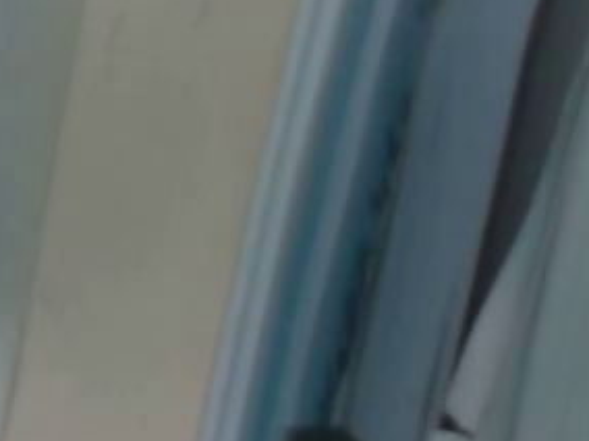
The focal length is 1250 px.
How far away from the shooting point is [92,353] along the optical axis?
18.3cm

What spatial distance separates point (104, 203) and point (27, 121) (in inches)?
0.68

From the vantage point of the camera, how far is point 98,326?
182mm

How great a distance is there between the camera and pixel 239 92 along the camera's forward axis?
6.77 inches

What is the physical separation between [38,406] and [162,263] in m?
0.031

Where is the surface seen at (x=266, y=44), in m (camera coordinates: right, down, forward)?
(-0.004, -0.024, 0.170)

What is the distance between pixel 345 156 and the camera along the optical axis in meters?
0.170

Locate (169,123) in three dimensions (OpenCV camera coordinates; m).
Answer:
(-0.018, -0.014, 0.177)

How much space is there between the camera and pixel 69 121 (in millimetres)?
183

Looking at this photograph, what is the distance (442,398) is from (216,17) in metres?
0.070

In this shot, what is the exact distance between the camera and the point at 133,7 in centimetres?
17.8

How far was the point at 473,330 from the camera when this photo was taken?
0.200 m

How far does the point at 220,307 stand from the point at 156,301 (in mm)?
11

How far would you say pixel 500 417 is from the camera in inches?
7.80

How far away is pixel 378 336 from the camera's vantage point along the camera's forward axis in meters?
0.199

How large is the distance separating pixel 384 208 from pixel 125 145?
0.041 metres

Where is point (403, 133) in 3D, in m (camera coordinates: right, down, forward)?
(0.017, -0.013, 0.194)

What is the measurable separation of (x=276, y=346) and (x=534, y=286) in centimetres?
4.8
